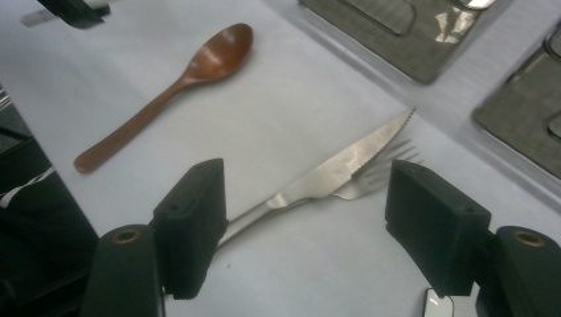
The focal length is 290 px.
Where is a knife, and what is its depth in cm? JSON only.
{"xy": [330, 175], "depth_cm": 20.0}
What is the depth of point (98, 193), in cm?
22.3
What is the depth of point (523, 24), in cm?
24.9
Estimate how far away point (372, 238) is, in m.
0.197
